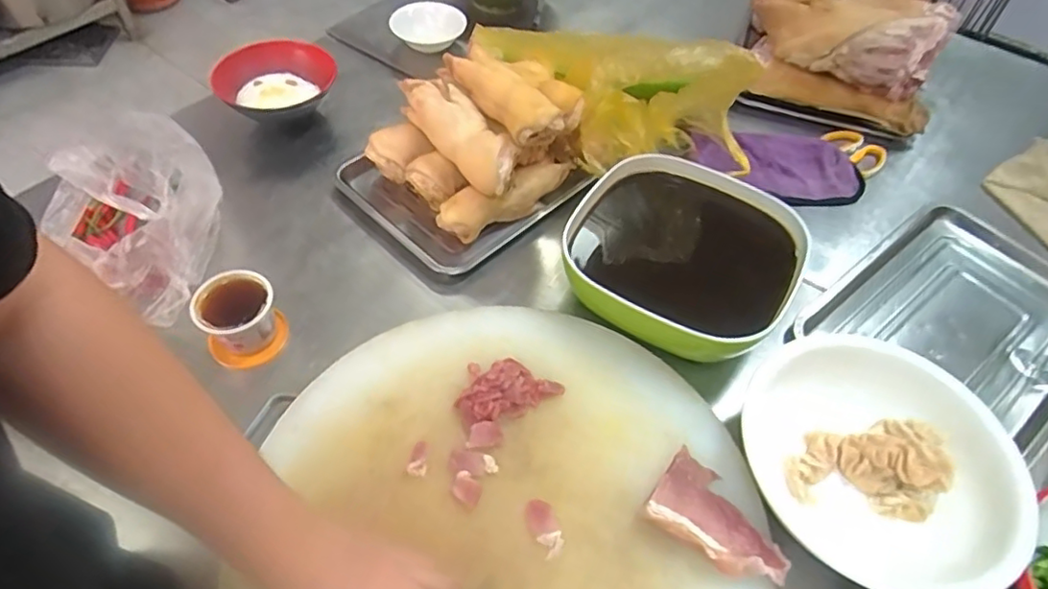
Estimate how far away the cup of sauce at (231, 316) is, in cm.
66.1
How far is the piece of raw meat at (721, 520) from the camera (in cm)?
53.5
